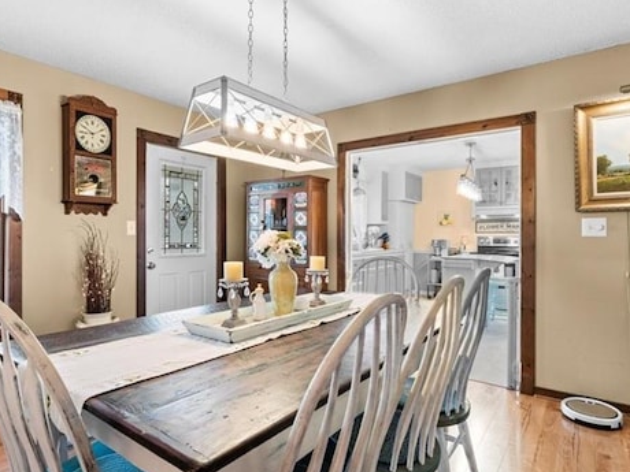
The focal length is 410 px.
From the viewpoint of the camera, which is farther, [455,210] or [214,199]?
[455,210]

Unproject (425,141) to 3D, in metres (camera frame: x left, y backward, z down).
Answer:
(-0.93, -3.62, -0.81)

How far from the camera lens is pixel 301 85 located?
3.33 metres

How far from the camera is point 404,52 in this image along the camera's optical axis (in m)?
2.80

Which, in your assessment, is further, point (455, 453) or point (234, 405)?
point (455, 453)

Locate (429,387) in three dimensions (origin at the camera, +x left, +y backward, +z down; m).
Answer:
(-0.33, -1.26, 0.45)

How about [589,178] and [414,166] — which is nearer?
[589,178]

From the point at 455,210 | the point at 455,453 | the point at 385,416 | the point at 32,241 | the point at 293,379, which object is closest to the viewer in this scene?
the point at 385,416

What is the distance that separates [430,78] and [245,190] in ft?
7.12

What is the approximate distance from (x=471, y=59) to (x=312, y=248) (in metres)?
1.98

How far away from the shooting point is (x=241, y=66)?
9.58 feet

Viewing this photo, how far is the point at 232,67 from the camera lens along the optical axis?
2.93 meters

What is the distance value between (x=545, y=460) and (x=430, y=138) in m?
2.38

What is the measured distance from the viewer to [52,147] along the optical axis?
111 inches

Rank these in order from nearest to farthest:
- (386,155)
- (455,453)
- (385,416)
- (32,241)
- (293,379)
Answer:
(385,416)
(293,379)
(455,453)
(32,241)
(386,155)

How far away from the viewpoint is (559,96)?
305 cm

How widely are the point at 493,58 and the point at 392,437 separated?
264cm

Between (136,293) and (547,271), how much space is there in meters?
3.23

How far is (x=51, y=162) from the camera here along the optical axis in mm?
2802

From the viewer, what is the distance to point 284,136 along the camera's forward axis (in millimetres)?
2012

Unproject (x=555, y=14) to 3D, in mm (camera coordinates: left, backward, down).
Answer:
(-1314, -2411, -1230)

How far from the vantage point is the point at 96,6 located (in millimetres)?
2071

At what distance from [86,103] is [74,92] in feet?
0.45
